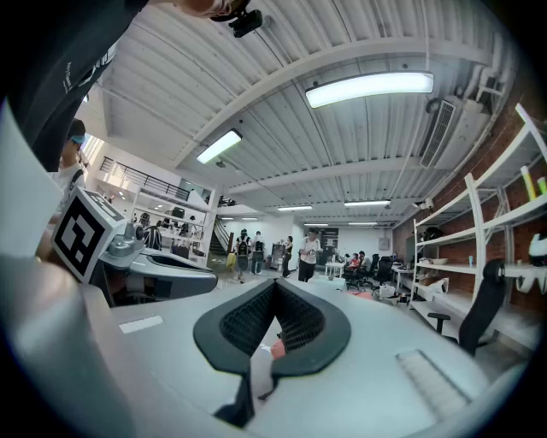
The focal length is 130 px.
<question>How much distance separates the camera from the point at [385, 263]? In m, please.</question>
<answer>About 3.5 m.</answer>
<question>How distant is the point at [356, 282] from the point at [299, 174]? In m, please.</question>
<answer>The distance is about 4.3 m.</answer>
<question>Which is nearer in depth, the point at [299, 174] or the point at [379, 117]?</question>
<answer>The point at [379, 117], by the look of it.</answer>
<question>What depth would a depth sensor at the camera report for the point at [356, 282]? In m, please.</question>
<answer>I'd say 4.0 m.</answer>
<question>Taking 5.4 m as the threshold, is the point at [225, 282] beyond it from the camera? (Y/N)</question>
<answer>N.</answer>
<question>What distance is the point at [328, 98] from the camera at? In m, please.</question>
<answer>Close to 0.9 m.</answer>
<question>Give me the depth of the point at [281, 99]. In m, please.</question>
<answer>Depth: 1.3 m.</answer>
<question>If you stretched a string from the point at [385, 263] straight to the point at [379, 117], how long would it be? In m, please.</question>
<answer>Close to 4.4 m.</answer>
